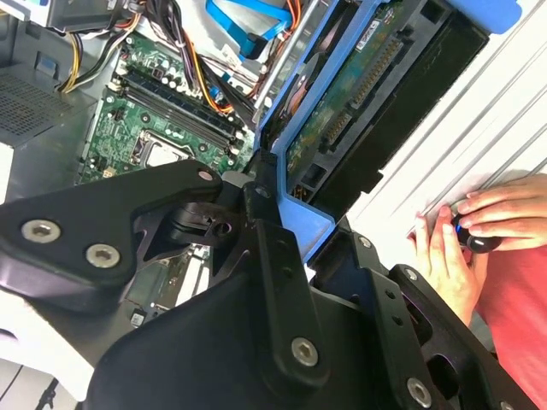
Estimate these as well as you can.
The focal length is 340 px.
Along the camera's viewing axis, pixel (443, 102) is 40.4 cm out.
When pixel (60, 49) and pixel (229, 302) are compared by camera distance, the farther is pixel (60, 49).
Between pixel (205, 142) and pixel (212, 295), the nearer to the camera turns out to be pixel (212, 295).
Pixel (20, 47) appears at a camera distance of 37.7 cm.
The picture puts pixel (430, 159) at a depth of 44.1 cm.
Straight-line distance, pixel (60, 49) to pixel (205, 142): 19.0 cm.
